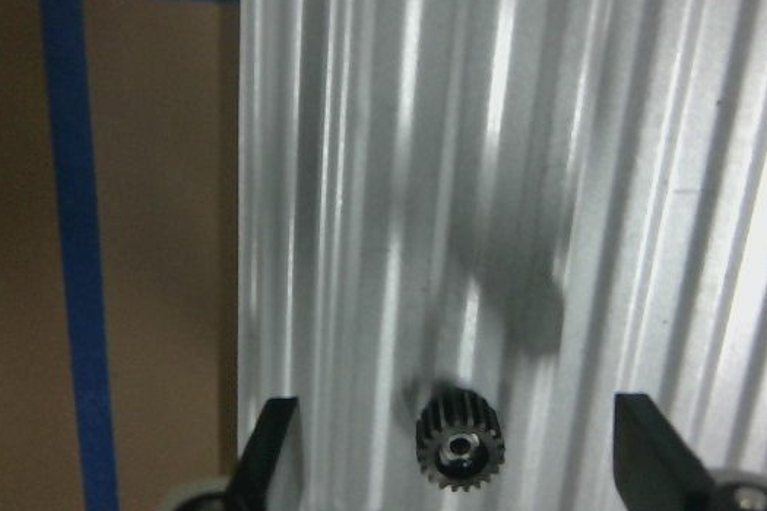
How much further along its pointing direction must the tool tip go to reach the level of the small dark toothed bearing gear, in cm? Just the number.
0.9
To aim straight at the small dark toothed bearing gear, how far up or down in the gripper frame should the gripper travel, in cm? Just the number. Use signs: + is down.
0.7
